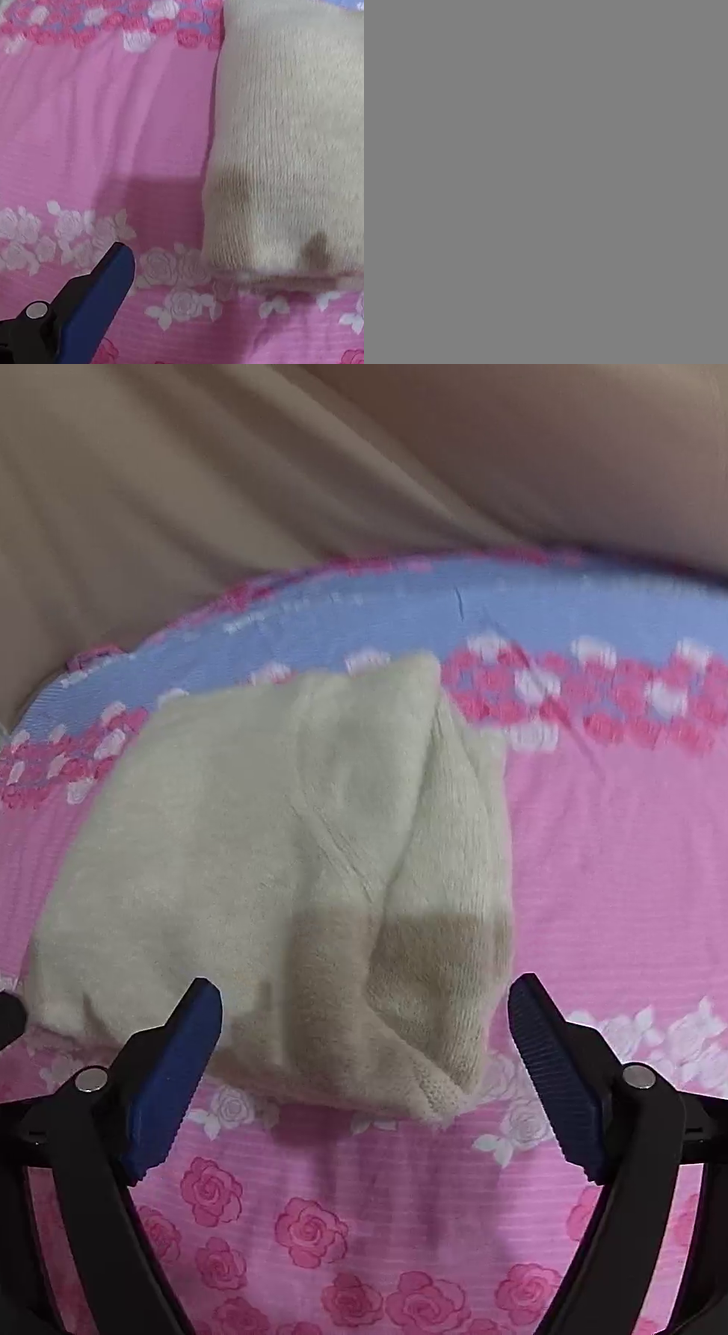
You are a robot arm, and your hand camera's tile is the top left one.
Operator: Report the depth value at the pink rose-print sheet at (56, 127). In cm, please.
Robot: 28.9 centimetres
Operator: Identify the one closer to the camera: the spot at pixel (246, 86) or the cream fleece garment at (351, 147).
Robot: the cream fleece garment at (351, 147)
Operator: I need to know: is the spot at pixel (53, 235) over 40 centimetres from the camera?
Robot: no
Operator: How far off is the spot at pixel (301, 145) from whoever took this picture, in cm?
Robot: 17.5 centimetres
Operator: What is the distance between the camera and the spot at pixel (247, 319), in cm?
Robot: 20.1 centimetres
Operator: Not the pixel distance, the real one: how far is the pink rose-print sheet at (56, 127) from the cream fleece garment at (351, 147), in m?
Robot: 0.255 metres
